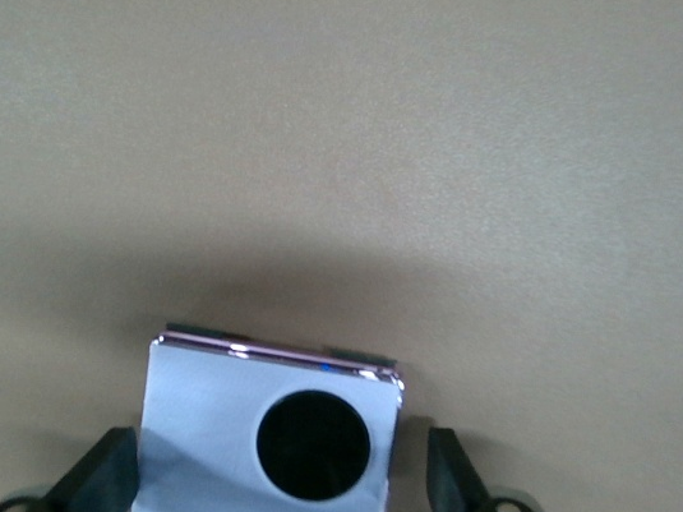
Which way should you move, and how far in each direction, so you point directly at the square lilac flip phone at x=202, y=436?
23 mm to the left and 11 mm up, roughly.
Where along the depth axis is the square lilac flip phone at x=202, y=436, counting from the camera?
The depth is 142 mm.
